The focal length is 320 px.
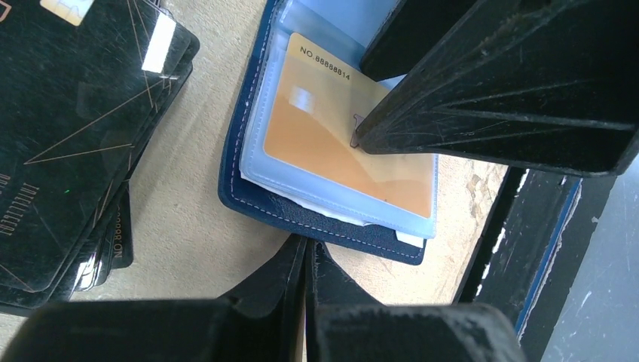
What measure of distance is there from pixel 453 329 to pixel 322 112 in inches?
4.13

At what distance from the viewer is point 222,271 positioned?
14.3 centimetres

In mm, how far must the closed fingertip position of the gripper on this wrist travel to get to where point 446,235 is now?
102

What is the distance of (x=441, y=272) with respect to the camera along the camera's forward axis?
20.8 centimetres

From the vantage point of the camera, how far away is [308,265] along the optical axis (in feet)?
0.330

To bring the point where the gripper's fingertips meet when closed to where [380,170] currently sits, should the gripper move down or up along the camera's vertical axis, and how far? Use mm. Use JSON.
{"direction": "up", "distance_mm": 30}

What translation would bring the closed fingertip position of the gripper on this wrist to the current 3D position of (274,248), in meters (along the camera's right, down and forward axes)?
(-0.016, 0.006, 0.004)

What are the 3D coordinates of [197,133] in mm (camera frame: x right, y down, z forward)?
(-50, -20, 128)

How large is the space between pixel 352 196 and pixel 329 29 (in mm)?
70

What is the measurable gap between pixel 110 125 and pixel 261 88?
4.8 cm

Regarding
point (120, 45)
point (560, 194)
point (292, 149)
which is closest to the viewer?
point (120, 45)

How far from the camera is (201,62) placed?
0.124 metres

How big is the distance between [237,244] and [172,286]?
0.102 feet

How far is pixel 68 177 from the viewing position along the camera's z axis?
3.47 inches

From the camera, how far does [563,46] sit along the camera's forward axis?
77mm

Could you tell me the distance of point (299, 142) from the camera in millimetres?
119

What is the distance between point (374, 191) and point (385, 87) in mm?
50

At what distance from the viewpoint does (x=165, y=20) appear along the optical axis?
3.60 inches

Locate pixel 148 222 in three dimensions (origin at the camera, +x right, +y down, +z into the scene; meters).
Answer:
(-0.069, 0.015, 0.126)

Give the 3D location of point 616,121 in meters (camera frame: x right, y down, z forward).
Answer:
(0.073, -0.015, 0.080)

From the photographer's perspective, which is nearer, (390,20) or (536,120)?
(536,120)

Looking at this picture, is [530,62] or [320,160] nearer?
[530,62]

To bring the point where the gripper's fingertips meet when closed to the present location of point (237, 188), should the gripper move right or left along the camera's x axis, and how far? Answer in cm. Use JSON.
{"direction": "left", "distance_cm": 2.1}

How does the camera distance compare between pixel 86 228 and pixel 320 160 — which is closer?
pixel 86 228

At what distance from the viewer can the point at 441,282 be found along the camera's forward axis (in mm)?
210

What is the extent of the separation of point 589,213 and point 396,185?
0.221 meters

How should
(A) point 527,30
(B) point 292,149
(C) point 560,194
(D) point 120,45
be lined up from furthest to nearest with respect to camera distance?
(C) point 560,194 → (B) point 292,149 → (D) point 120,45 → (A) point 527,30
